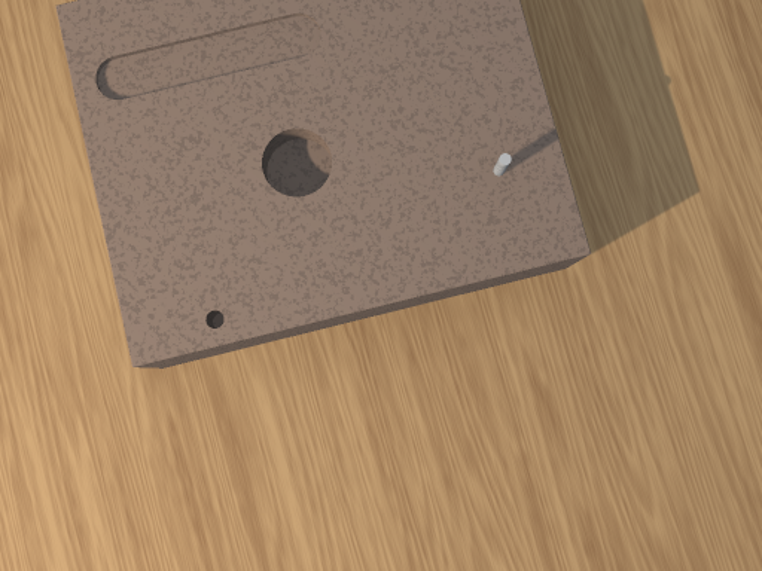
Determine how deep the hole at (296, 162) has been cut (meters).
0.017

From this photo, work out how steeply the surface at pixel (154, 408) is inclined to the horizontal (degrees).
0

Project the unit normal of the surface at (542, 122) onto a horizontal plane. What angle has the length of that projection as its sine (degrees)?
0

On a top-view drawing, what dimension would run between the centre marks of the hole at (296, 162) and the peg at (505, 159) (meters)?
0.095

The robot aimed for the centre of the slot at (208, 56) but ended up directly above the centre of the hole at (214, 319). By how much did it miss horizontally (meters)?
0.126

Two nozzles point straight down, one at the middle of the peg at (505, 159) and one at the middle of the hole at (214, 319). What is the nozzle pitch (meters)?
0.150

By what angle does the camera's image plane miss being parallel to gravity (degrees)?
84

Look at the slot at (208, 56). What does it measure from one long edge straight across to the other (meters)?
0.022

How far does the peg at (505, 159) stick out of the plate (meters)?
0.020

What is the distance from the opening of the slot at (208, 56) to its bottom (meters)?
0.003

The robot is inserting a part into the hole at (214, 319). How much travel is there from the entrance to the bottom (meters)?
0.016

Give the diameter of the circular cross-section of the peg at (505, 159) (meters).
0.005

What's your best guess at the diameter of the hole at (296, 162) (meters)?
0.033

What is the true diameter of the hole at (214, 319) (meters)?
0.009

